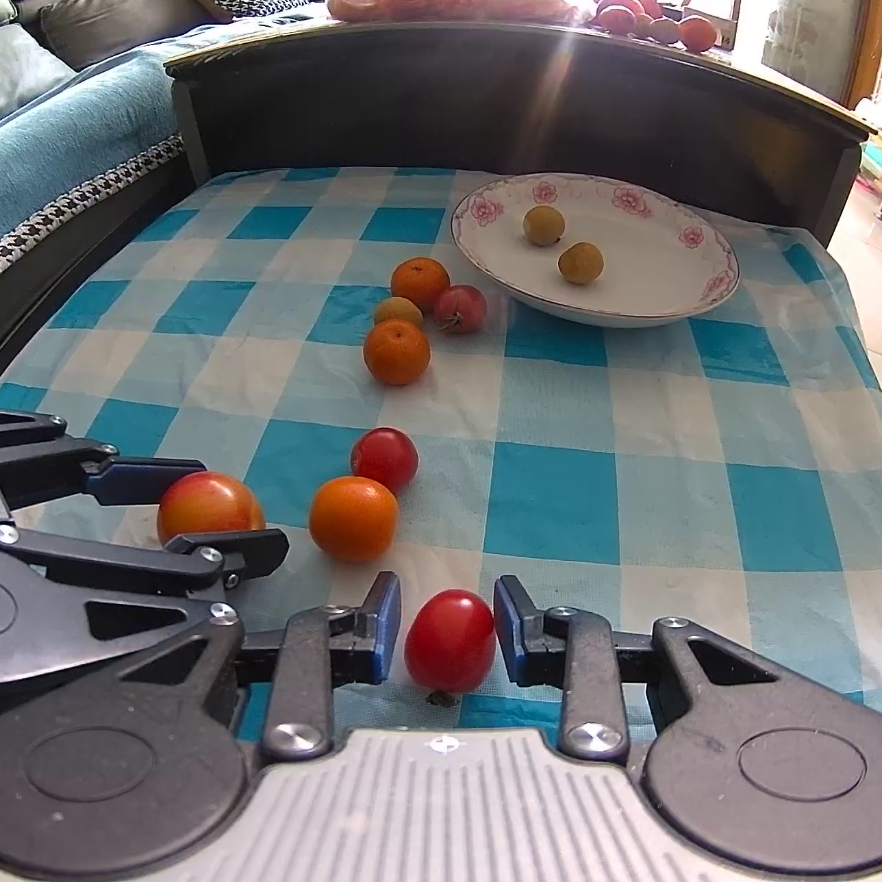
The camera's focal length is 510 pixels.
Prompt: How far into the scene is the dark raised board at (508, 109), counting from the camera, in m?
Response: 0.328 metres

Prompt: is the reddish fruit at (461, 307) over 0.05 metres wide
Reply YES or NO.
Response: NO

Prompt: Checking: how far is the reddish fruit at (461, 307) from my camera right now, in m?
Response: 0.250 metres

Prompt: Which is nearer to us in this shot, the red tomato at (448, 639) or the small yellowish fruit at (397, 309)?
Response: the red tomato

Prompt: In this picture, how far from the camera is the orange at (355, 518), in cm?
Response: 17.5 centimetres

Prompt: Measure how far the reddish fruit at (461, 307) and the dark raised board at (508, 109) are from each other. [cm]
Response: 21.9 centimetres

